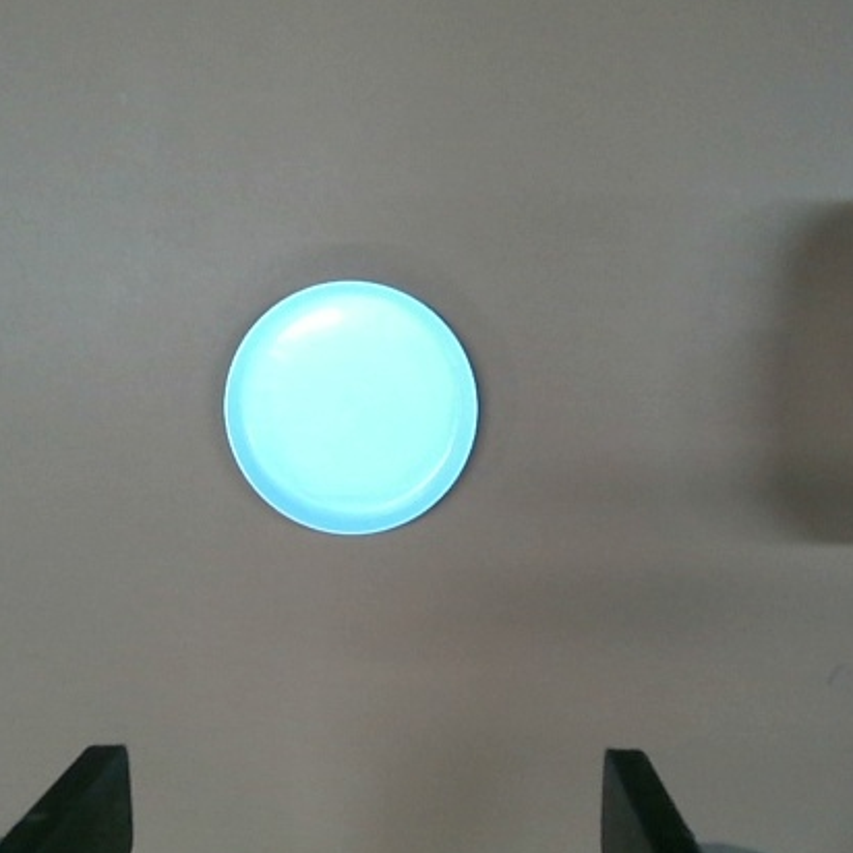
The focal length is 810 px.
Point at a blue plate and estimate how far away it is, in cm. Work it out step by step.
Pixel: (353, 398)
Edges: (226, 407), (477, 407)
Size in pixels = 477 − 226 = 251 px
Physical size ≈ 18.4 cm
Distance = focal length × physical size / size in pixels = 810 × 18.4 / 251 = 59.4 cm
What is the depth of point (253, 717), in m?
0.644
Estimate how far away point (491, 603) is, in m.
0.629
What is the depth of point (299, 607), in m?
0.629
